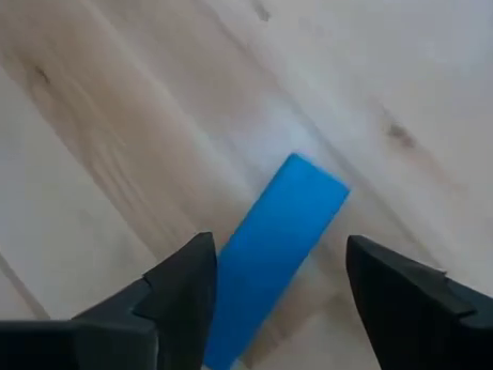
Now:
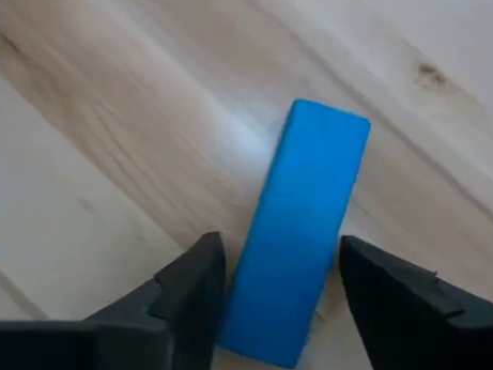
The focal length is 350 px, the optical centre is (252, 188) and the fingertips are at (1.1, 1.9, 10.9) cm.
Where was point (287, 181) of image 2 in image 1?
[264, 218]
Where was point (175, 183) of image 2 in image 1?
[163, 208]
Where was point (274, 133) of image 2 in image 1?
[256, 175]
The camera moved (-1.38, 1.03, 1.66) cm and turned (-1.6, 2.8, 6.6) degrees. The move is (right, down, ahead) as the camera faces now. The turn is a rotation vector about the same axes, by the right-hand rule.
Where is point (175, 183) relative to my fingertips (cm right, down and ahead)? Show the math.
Match in image 1: (163, 208)
Lens distortion: small
With the camera's turn undone = (163, 208) rotated by (1.6, -2.8, -6.6) degrees = (147, 210)
Parallax in x = 147 − 175 = -28 px
Pixels from centre = 147 − 252 = -105 px
Depth = (focal length × move right − pixels from centre × move ahead) / parallax = (350 × (-1.38) − (-105) × 1.66) / (-28) = (-483 − (-174.3)) / (-28) = -308.7 / (-28) = 11.0 cm
Right of the camera = (x − centre x) × depth / focal length = (175 − 252) × 11.0 / 350 = -2.4 cm
Down from the camera = (y − centre y) × depth / focal length = (183 − 188) × 11.0 / 350 = -0.2 cm
From the fingertips = (right, down, depth) − fingertips = (-2.4, -0.2, 11.0) − (1.1, 1.9, 10.9) = (-3.5, -2.1, 0.1) cm
Between the fingers? no
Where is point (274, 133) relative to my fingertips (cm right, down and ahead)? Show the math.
Match in image 1: (256, 175)
Lens distortion: small
With the camera's turn undone = (256, 175) rotated by (1.6, -2.8, -6.6) degrees = (237, 166)
Parallax in x = 237 − 274 = -37 px
Pixels from centre = 237 − 252 = -15 px
Depth = (focal length × move right − pixels from centre × move ahead) / parallax = (350 × (-1.38) − (-15) × 1.66) / (-37) = (-483 − (-24.9)) / (-37) = -458.1 / (-37) = 12.4 cm
Right of the camera = (x − centre x) × depth / focal length = (274 − 252) × 12.4 / 350 = 0.8 cm
Down from the camera = (y − centre y) × depth / focal length = (133 − 188) × 12.4 / 350 = -1.9 cm
From the fingertips = (right, down, depth) − fingertips = (0.8, -1.9, 12.4) − (1.1, 1.9, 10.9) = (-0.3, -3.8, 1.5) cm
Between the fingers? no
